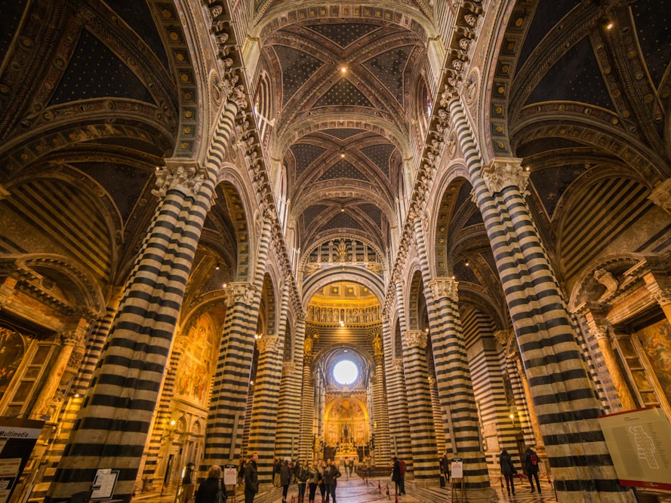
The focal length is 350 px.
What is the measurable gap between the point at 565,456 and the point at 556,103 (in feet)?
28.6

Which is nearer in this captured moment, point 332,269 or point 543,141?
point 543,141

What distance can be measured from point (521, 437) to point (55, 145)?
2375 centimetres

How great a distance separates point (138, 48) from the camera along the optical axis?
853 cm

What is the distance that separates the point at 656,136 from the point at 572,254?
488 centimetres

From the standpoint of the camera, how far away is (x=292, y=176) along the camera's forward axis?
21.5 m

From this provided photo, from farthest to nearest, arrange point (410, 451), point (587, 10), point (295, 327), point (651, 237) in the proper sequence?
point (295, 327), point (410, 451), point (651, 237), point (587, 10)

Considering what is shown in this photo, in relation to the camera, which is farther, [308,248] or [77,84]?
[308,248]

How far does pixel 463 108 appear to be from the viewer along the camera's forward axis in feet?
31.3

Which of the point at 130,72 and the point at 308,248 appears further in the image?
the point at 308,248

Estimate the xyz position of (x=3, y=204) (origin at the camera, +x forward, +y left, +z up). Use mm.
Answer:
(10537, 9820, 1386)

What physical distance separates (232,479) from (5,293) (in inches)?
335

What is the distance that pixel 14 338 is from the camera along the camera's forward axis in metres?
11.5

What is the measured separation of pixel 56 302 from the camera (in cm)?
1216

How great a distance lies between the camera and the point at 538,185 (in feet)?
41.9

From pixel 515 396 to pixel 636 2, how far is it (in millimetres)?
17153

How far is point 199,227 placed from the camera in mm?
7881

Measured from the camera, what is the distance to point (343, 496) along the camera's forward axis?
37.6 ft

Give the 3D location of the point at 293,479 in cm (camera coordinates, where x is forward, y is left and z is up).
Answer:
(1742, 205, -1134)

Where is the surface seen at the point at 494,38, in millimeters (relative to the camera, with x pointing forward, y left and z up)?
(8101, -3716, 4980)

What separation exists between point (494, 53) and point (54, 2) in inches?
397

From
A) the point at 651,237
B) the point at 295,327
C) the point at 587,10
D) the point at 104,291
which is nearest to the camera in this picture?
the point at 587,10

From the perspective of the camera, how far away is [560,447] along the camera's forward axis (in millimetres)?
5471
